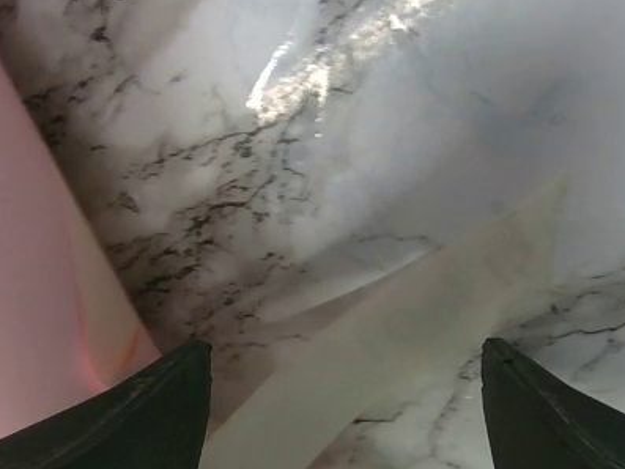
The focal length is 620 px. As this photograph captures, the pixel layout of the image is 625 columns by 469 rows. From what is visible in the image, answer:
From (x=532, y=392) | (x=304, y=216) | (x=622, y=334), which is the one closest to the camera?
(x=532, y=392)

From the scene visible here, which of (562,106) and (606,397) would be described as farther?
(606,397)

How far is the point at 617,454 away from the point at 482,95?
75 mm

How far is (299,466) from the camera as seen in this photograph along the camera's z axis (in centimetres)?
17.0

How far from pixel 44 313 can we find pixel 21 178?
0.030 meters

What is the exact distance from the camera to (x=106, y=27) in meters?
0.153

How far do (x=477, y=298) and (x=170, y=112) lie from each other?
86 mm

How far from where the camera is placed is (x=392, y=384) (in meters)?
0.162

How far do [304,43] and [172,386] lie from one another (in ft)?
0.249

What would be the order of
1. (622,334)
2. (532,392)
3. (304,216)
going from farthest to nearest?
(304,216), (622,334), (532,392)

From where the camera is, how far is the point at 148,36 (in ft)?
0.491

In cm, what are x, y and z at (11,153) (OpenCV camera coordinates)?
(-6.5, -1.7, 14.1)

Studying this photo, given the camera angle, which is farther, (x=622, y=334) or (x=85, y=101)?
(x=85, y=101)

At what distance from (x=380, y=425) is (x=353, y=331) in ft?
0.102

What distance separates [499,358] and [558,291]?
21 mm

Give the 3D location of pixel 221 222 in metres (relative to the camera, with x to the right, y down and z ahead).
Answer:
(-0.023, -0.003, 0.163)

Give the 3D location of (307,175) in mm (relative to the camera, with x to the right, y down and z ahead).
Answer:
(-1, -14, 147)

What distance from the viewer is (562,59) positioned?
115mm

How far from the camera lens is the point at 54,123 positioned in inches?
6.78

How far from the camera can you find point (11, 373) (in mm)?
134

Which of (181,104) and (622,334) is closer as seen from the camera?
(622,334)

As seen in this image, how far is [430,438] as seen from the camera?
0.164 m

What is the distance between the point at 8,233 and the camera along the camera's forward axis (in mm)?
136
